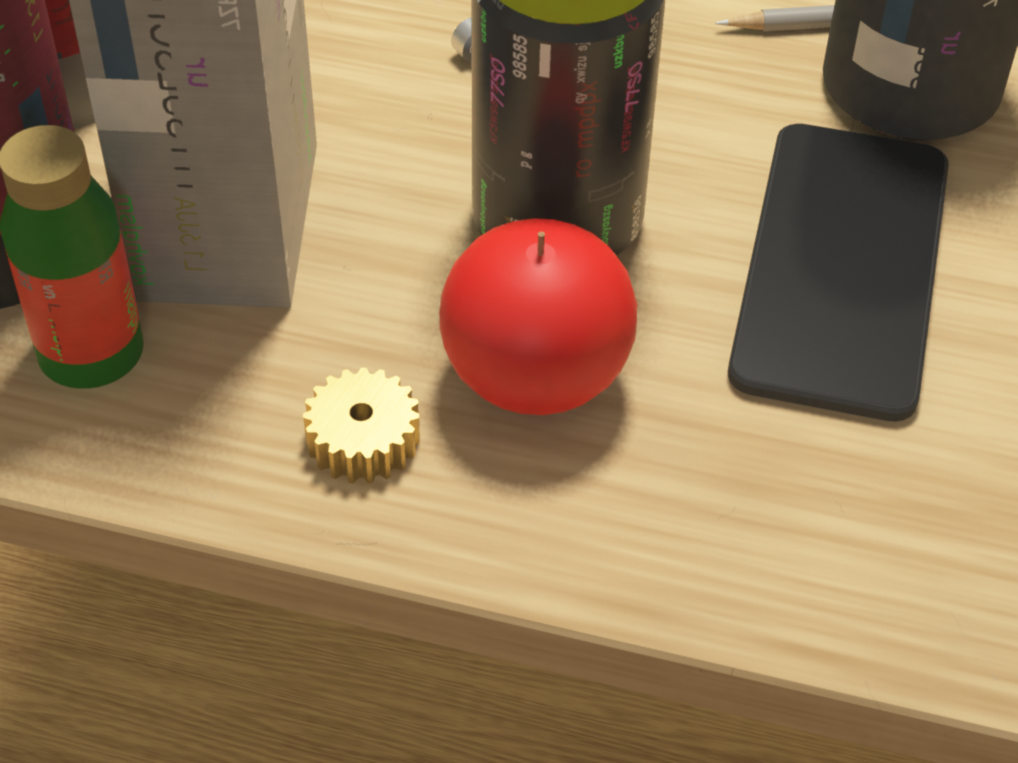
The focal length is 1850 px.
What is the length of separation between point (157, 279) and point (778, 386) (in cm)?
25.0

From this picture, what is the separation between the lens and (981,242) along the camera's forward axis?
2.558ft

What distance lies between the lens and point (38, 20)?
26.79 inches

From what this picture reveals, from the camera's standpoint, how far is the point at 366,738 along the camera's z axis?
1401 mm

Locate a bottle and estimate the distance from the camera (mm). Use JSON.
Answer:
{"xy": [68, 260], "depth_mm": 668}

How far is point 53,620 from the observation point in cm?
146.4

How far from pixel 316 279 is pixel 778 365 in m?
0.192

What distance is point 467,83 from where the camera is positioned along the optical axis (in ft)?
2.754

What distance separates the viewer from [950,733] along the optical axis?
2.095 feet

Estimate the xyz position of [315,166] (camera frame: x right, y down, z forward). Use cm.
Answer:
(-8.4, -9.4, 80.4)

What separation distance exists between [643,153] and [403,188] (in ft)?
0.385

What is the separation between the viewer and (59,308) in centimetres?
68.6

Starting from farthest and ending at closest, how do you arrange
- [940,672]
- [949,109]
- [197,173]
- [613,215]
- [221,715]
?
1. [221,715]
2. [949,109]
3. [613,215]
4. [197,173]
5. [940,672]

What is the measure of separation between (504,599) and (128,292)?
0.187 metres

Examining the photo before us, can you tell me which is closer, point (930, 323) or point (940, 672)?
point (940, 672)

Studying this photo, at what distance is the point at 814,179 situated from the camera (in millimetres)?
791

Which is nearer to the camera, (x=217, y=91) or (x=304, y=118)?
(x=217, y=91)

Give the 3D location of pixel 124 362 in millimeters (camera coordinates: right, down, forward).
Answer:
(-150, -7, 722)

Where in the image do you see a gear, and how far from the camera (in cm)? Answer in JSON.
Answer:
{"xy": [361, 426], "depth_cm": 69.2}
